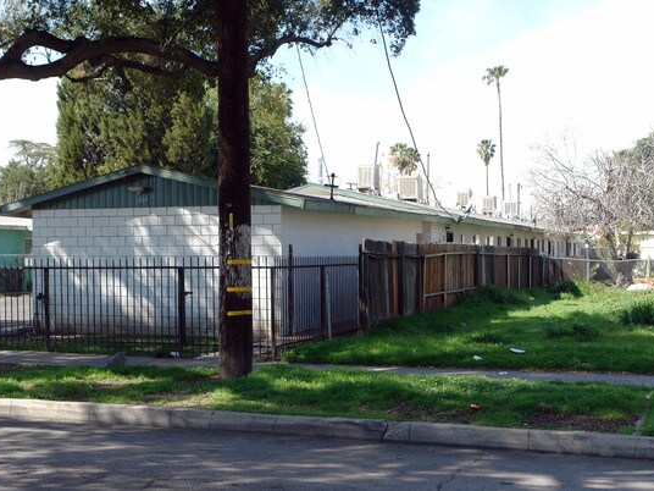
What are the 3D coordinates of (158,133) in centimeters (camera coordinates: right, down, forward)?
(-773, -510, 3689)

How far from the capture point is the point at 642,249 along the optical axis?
52.9m

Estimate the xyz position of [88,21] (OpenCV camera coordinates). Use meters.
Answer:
(-5.05, -4.74, 17.07)

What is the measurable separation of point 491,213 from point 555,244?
720 cm

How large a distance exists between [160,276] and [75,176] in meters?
21.0

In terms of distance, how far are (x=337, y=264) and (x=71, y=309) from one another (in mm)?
7009

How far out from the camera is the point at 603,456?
8278 millimetres

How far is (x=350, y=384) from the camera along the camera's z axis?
11.0 metres

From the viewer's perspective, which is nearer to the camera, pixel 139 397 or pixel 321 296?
pixel 139 397

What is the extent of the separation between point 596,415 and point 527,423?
0.85m

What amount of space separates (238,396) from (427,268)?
11.5 meters

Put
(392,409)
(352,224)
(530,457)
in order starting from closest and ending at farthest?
(530,457)
(392,409)
(352,224)

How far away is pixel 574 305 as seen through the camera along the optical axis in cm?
2509

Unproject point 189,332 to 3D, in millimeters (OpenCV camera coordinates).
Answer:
(-3124, 1986, 18370)

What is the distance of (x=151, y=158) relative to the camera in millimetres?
36832

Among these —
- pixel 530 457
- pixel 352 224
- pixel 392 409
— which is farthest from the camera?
pixel 352 224

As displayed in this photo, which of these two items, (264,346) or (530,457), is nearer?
(530,457)

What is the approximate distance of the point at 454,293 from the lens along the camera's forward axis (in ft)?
78.5

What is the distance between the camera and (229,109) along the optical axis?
459 inches

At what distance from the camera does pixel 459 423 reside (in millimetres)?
9166

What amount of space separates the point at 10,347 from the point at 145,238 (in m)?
3.90

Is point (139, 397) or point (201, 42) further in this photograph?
point (201, 42)

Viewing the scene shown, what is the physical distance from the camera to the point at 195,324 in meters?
18.4
